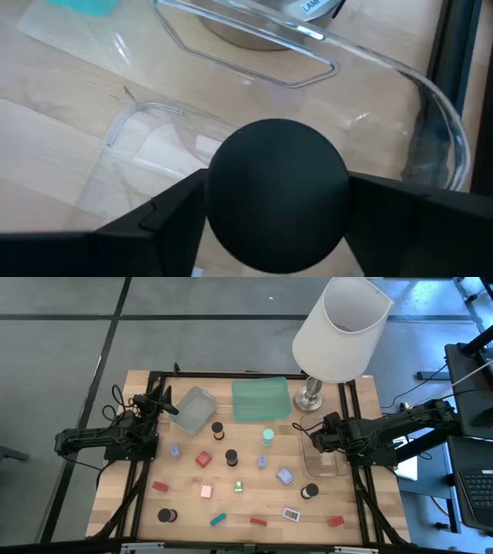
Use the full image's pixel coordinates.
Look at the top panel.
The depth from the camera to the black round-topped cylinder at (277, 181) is 75 mm.
